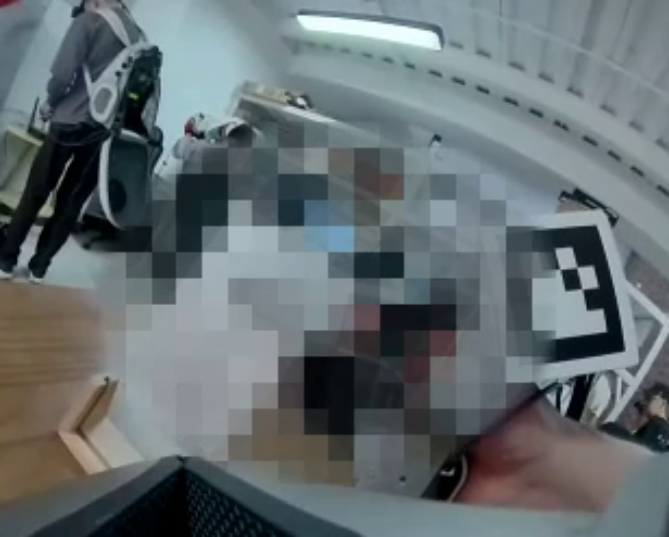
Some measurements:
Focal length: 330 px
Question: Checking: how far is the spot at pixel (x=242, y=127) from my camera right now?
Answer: 143.4 centimeters

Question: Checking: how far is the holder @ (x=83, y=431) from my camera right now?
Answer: 17.6 centimeters

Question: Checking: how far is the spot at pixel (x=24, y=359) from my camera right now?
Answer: 19.8 centimeters

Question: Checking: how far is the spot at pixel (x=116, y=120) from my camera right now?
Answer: 107.7 centimeters

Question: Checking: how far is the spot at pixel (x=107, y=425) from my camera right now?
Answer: 18.0 centimeters

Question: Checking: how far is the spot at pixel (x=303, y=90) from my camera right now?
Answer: 392.5 centimeters

